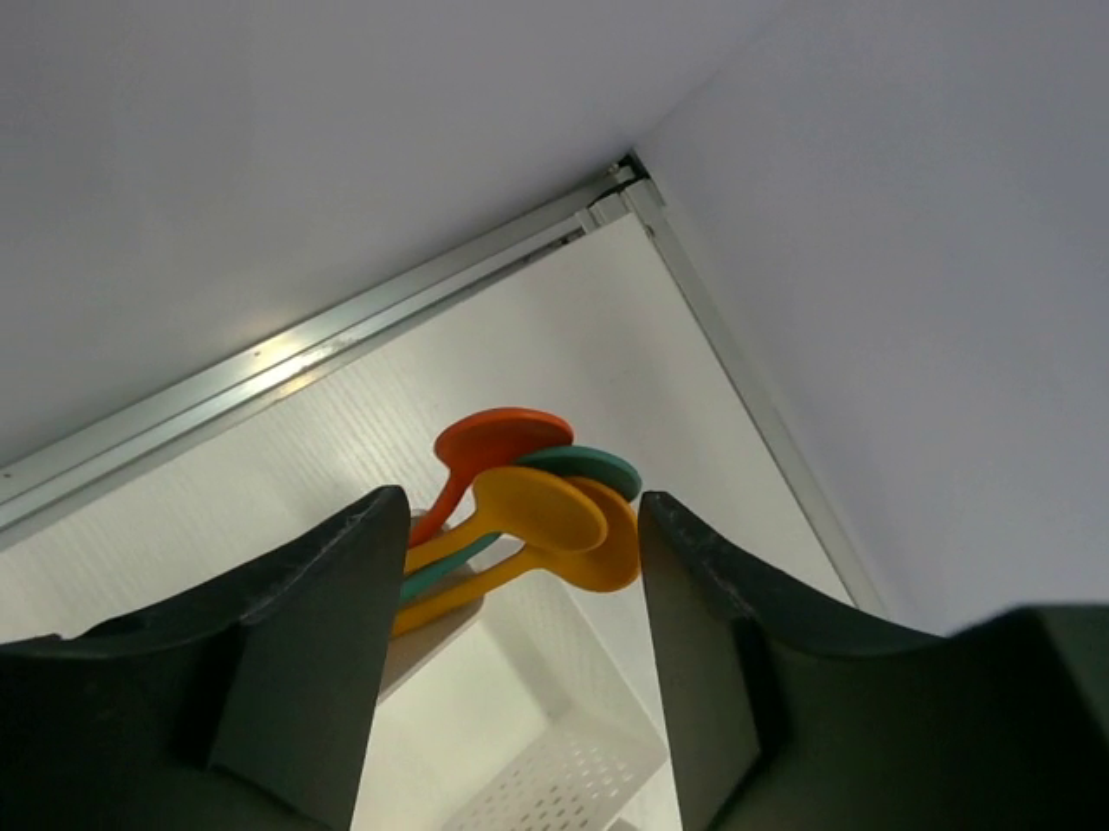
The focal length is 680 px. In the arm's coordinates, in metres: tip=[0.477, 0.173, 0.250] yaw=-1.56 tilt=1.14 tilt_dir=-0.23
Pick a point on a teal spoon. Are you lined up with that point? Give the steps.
Teal spoon: pixel (572, 459)
Going straight down, the gripper lands at: (414, 522)
Offset right in the picture ≈ 0.029 m
Offset up in the picture ≈ 0.016 m
Picture right, in the arm's axes = (cos(yaw), sin(yaw)) = (cos(-1.56), sin(-1.56)) = (0.011, -1.000)
Picture up, in the arm's axes = (-sin(yaw), cos(yaw)) = (1.000, 0.011)
Move = offset right × picture right + offset up × picture up = 0.029 × (0.011, -1.000) + 0.016 × (1.000, 0.011) = (0.016, -0.029) m
Target = tip + move = (0.477, 0.173) + (0.016, -0.029) = (0.493, 0.144) m
Distance to move = √(0.016² + (-0.029)²) = 0.033 m
Lined up (within 0.02 m)? 0.033 ≥ 0.02, so no
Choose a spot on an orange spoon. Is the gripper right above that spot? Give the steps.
Orange spoon: pixel (487, 440)
Going straight down, the gripper lands at: (414, 522)
Offset right in the picture ≈ 0.008 m
Offset up in the picture ≈ 0.021 m
Picture right, in the arm's axes = (cos(yaw), sin(yaw)) = (cos(-1.56), sin(-1.56)) = (0.011, -1.000)
Picture up, in the arm's axes = (-sin(yaw), cos(yaw)) = (1.000, 0.011)
Move = offset right × picture right + offset up × picture up = 0.008 × (0.011, -1.000) + 0.021 × (1.000, 0.011) = (0.021, -0.008) m
Target = tip + move = (0.477, 0.173) + (0.021, -0.008) = (0.498, 0.165) m
Distance to move = √(0.021² + (-0.008)²) = 0.022 m
Lined up (within 0.02 m)? 0.022 ≥ 0.02, so no
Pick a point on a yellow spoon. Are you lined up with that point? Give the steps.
Yellow spoon: pixel (610, 566)
Going straight down, the gripper lands at: (414, 522)
Offset right in the picture ≈ 0.052 m
Offset up in the picture ≈ -0.015 m
Picture right, in the arm's axes = (cos(yaw), sin(yaw)) = (cos(-1.56), sin(-1.56)) = (0.011, -1.000)
Picture up, in the arm's axes = (-sin(yaw), cos(yaw)) = (1.000, 0.011)
Move = offset right × picture right + offset up × picture up = 0.052 × (0.011, -1.000) + (-0.015) × (1.000, 0.011) = (-0.014, -0.052) m
Target = tip + move = (0.477, 0.173) + (-0.014, -0.052) = (0.463, 0.121) m
Distance to move = √((-0.014)² + (-0.052)²) = 0.054 m
Lined up (within 0.02 m)? 0.054 ≥ 0.02, so no
